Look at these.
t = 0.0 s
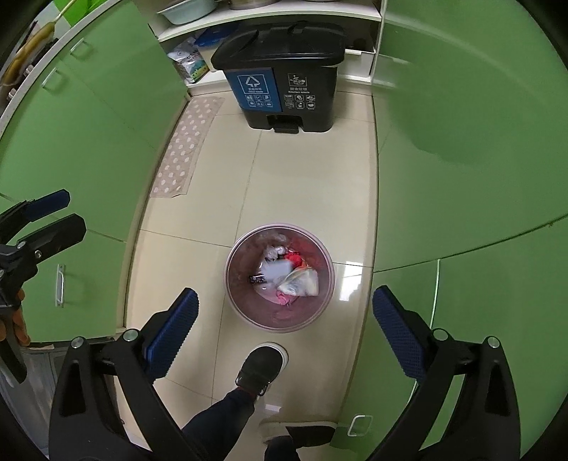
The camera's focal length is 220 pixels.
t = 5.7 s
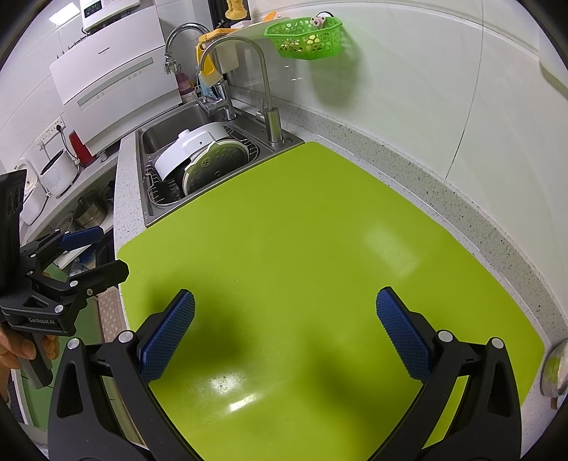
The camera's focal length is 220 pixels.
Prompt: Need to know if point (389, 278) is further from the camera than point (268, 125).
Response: nope

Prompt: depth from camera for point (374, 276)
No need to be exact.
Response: 269 millimeters.

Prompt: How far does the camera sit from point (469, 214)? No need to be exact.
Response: Roughly 255 millimeters from the viewpoint.

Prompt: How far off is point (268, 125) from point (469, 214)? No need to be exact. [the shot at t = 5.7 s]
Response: Approximately 442 millimeters.

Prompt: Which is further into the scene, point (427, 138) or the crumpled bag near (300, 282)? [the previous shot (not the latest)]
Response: The crumpled bag near (300, 282) is the more distant one.

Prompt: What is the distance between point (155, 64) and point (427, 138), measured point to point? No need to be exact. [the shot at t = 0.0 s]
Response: It comes to 1043 millimeters.

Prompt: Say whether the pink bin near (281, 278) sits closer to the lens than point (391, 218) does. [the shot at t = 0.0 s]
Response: nope

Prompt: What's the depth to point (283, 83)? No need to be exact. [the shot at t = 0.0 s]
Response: Roughly 562 millimeters from the viewpoint.

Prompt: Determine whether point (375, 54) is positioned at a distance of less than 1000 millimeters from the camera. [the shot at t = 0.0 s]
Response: yep

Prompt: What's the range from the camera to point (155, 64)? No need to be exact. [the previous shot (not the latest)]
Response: Looks like 620 millimeters.

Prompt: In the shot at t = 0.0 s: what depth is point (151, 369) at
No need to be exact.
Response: Maybe 59 millimeters.

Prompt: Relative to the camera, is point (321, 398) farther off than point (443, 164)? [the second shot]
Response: nope

